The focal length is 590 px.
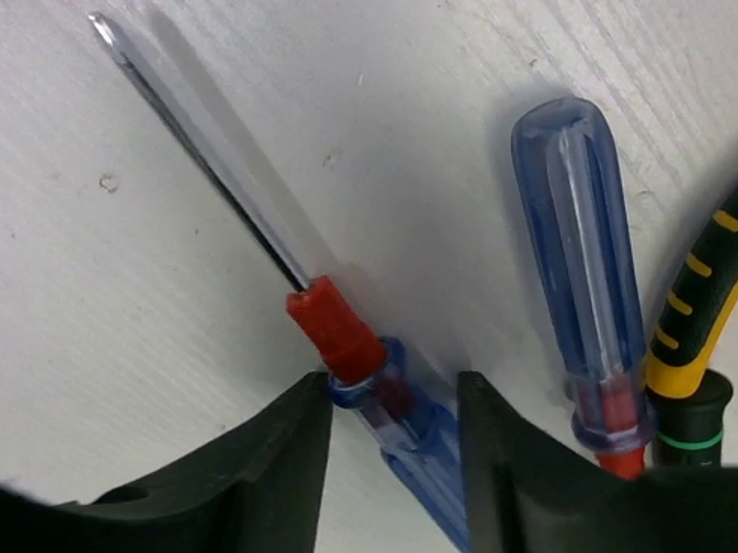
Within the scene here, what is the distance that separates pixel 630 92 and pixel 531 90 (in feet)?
0.07

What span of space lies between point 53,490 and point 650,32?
187 millimetres

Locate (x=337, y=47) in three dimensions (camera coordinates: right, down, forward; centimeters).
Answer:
(-0.6, -4.3, 11.3)

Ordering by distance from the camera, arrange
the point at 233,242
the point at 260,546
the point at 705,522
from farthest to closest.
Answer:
the point at 233,242
the point at 260,546
the point at 705,522

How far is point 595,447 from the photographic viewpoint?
0.14 metres

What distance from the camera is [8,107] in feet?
0.40

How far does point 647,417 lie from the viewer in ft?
0.44

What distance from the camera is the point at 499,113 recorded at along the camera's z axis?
0.12 meters

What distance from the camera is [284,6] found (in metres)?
0.11

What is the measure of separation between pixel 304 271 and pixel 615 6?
0.08 meters

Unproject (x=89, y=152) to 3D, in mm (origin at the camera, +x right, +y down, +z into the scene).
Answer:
(-56, -25, 124)

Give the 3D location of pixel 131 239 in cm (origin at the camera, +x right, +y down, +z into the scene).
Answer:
(-5.1, -0.8, 13.2)

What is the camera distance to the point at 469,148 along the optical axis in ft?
0.39

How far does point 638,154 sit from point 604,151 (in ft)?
0.06

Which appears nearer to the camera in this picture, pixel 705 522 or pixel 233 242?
pixel 705 522

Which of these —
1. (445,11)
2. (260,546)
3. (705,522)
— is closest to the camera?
(705,522)

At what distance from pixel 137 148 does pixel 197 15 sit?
2.9 cm

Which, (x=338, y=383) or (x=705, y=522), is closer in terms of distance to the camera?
(x=705, y=522)

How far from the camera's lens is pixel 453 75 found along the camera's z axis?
0.11 m

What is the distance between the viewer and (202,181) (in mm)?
125

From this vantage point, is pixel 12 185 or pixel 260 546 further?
pixel 12 185

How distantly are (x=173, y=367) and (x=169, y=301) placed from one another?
0.061 ft

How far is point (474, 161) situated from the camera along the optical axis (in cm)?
12.1
